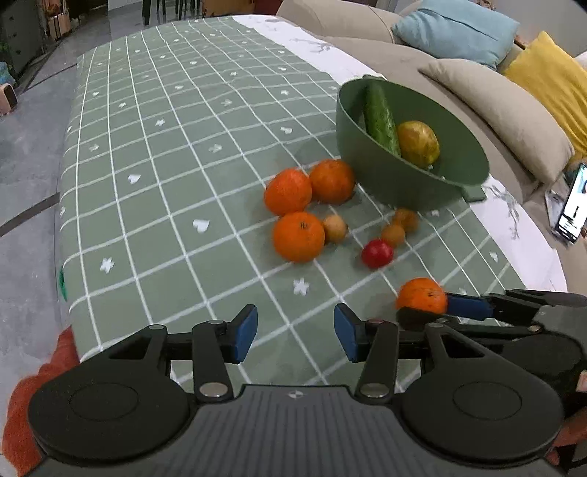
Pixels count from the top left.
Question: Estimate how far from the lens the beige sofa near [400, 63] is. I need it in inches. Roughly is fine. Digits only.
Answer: 23

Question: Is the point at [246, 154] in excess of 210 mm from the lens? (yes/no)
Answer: Yes.

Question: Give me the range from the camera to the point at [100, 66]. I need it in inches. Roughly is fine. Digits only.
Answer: 16

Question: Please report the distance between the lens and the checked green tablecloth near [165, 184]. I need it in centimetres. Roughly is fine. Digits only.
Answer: 26

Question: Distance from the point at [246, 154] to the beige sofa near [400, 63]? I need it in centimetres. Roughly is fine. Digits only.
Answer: 59

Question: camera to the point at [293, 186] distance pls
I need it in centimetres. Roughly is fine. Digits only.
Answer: 23

